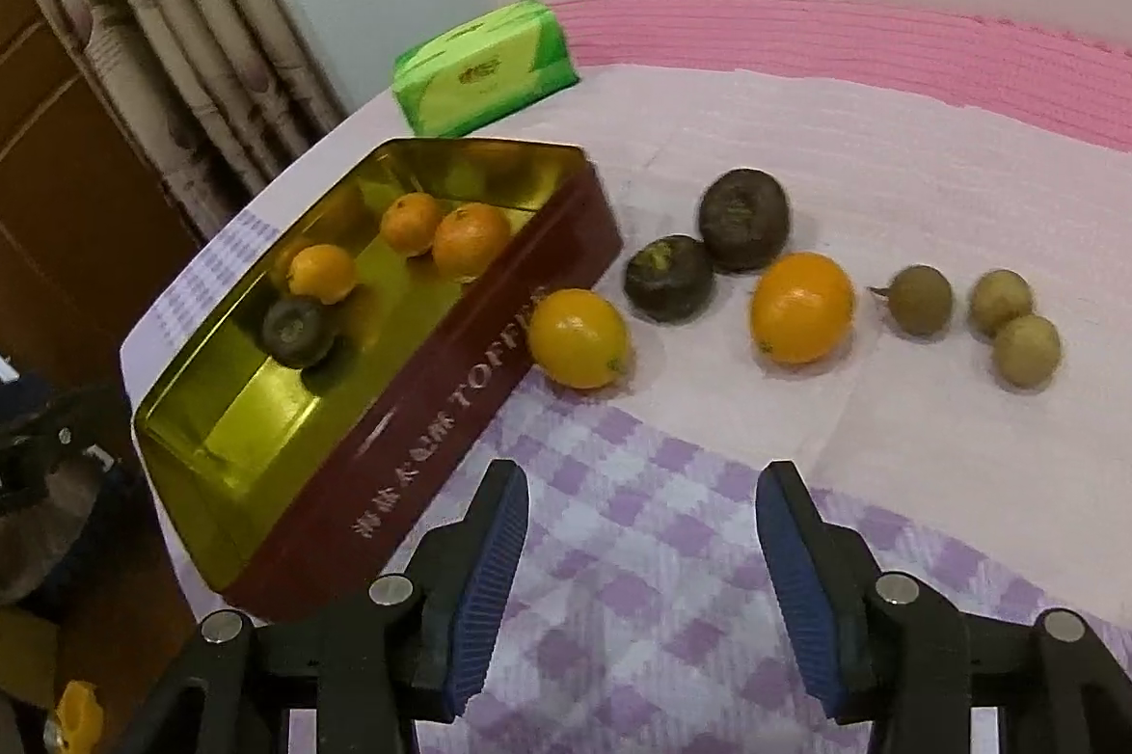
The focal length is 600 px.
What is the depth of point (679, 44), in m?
0.424
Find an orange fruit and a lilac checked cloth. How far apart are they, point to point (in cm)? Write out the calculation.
Orange fruit: at (805, 297), depth: about 18.9 cm
Lilac checked cloth: at (644, 728), depth: about 13.6 cm
Difference across the image: about 13.1 cm
Depth difference = 18.9 - 13.6 = 5.3 cm
Total distance = sqrt(difference across the image^2 + depth difference^2) = sqrt(13.1^2 + 5.3^2) = 14.1 cm
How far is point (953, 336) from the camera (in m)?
0.195
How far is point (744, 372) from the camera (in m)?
0.212
